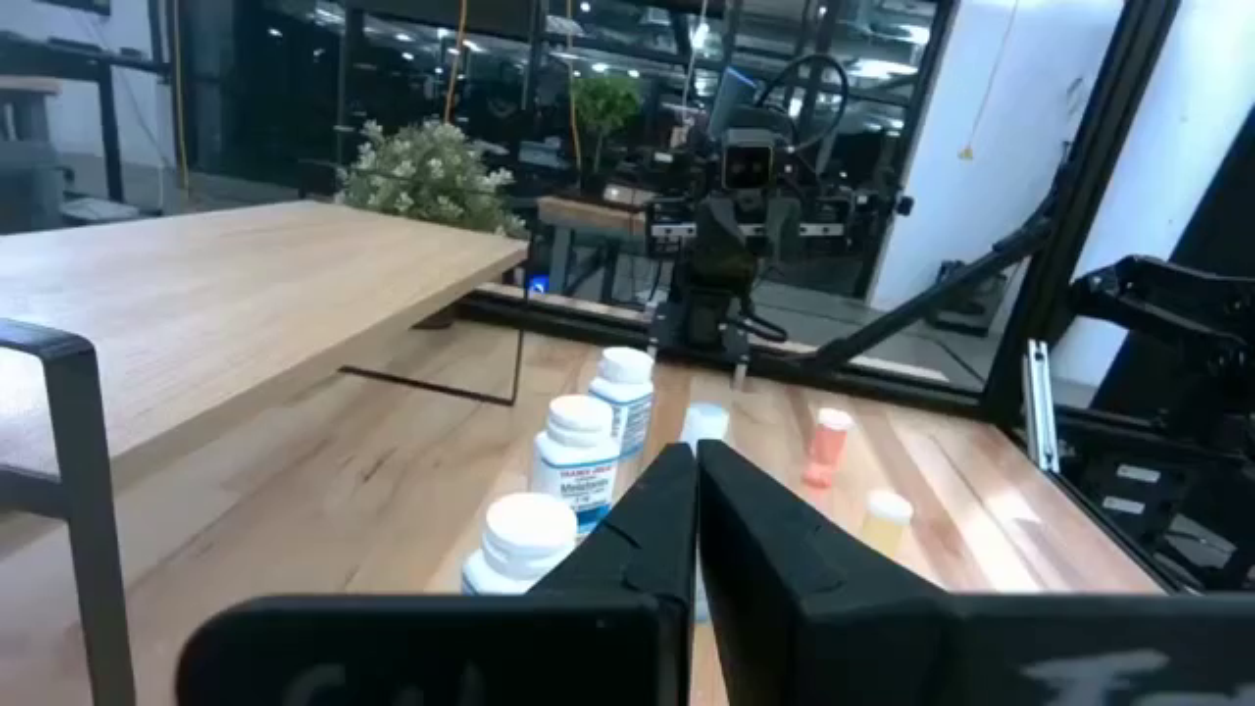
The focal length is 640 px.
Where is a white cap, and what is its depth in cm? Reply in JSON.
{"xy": [624, 365], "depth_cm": 48.5}
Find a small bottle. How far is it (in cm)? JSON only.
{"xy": [577, 448], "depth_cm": 37.9}
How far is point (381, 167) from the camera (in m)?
0.61
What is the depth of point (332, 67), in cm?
391.7
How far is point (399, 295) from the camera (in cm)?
32.6
